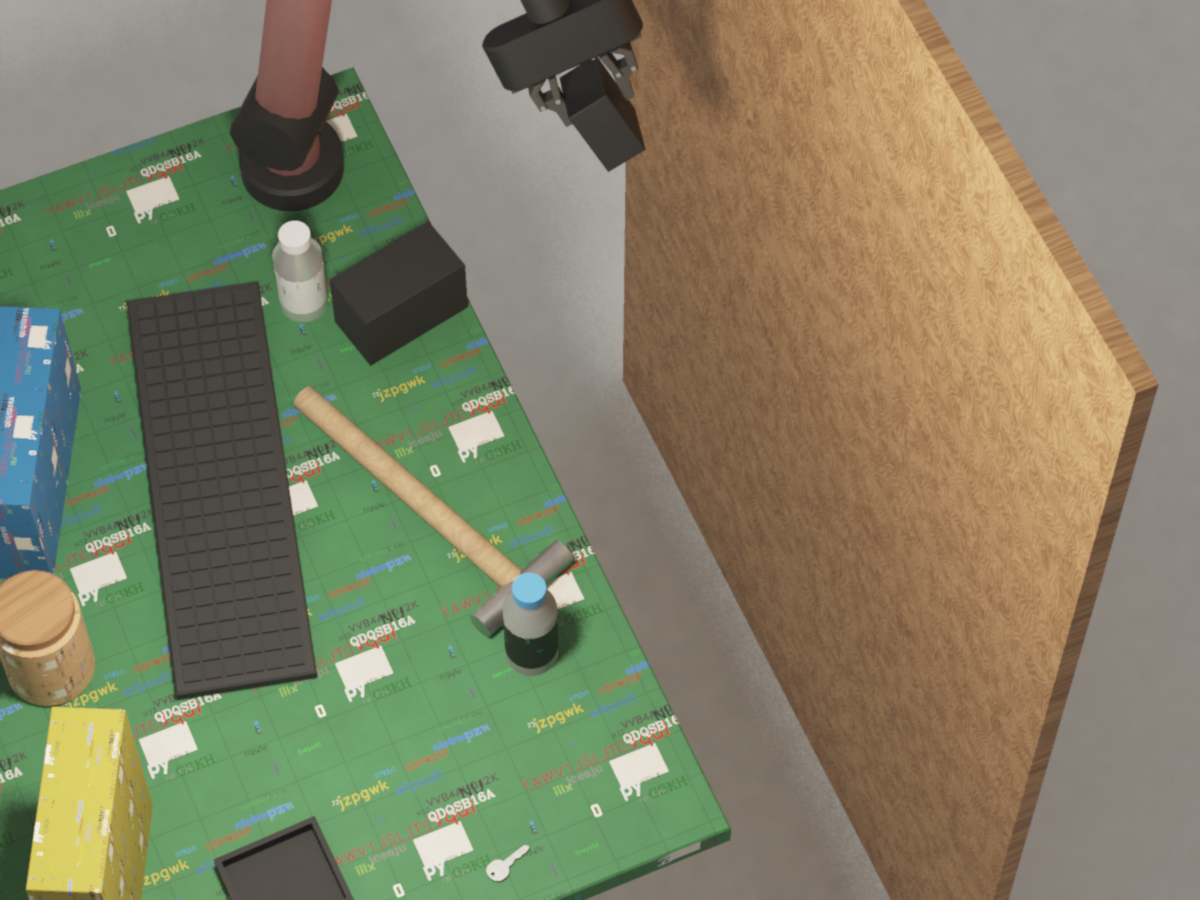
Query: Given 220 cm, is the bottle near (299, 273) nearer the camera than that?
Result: Nope.
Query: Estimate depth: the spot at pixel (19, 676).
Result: 292 cm.
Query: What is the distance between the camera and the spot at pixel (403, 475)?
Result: 306 cm.
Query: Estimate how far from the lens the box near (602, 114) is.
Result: 294 cm.
